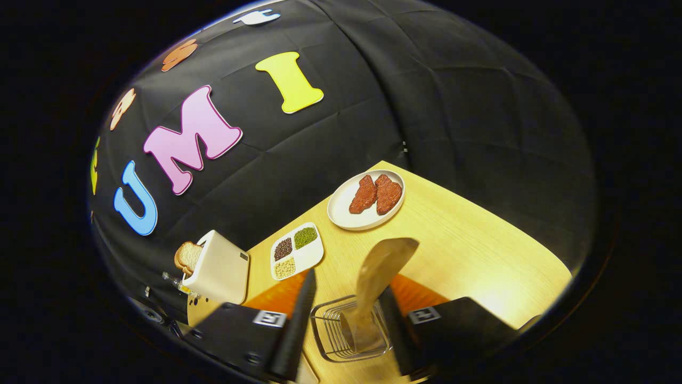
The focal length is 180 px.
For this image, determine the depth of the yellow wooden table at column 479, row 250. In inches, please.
About 7 in

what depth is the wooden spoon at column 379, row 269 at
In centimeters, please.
About 9 cm

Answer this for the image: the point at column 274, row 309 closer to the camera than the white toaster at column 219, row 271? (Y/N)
Y

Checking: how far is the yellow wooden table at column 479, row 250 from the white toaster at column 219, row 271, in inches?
About 22 in

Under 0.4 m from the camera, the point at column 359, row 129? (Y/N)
N

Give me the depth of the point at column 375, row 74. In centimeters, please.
About 57 cm

